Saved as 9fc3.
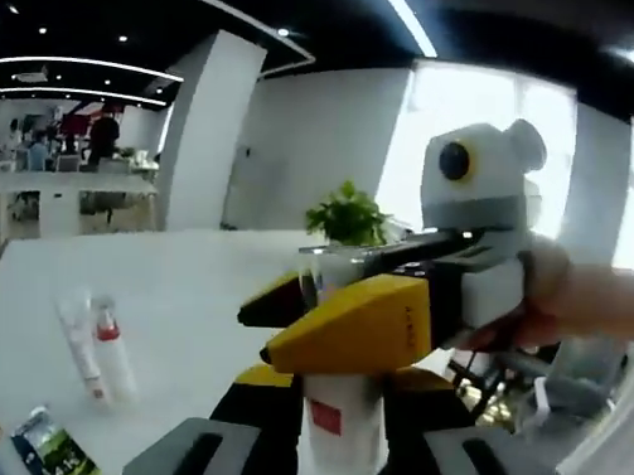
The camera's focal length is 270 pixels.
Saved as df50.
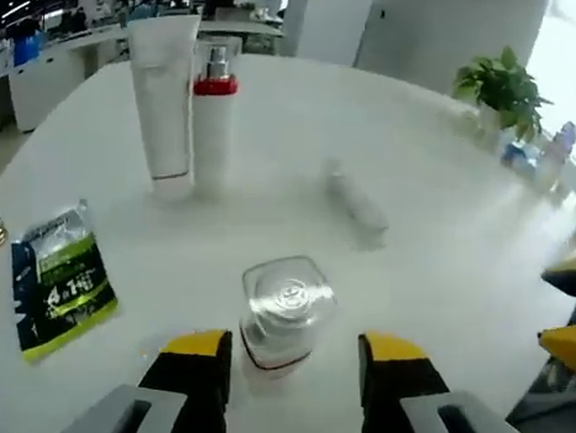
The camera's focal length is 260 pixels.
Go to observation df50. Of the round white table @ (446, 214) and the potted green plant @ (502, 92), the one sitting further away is the potted green plant.
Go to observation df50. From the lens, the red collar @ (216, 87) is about 0.191 m away.
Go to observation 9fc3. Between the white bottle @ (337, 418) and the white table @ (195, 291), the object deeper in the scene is the white table.
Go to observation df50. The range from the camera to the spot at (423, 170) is 0.416 m.
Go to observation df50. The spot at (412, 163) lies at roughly 0.421 m from the camera.
